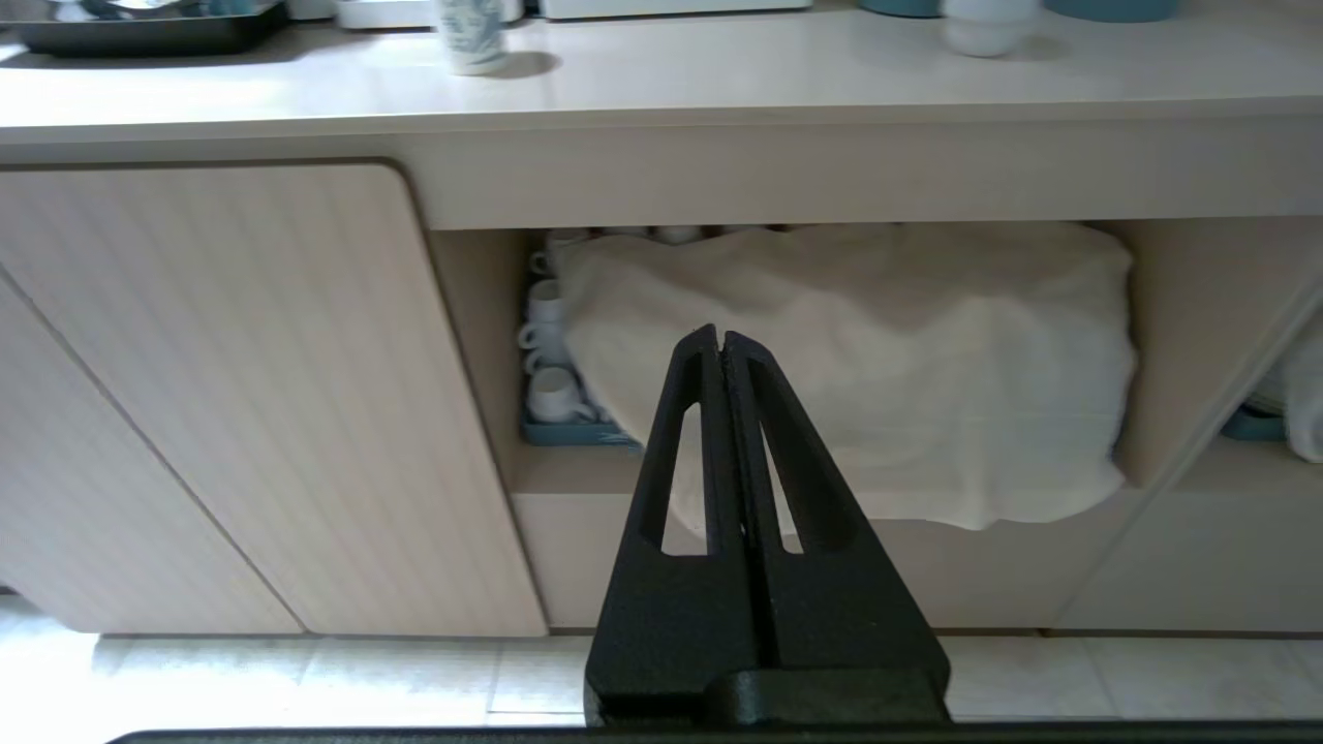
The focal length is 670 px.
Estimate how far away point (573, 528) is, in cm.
90.7
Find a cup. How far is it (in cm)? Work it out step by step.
Position in the image: (558, 406)
Endpoints: (561, 367), (561, 422)
Apparent size = 422 - 367 = 55 px
Real size: about 7.3 cm
Distance = focal length * real size / apparent size = 670 * 7.3 / 55 = 88.9 cm
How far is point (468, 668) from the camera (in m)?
1.09
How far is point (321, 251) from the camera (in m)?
0.60
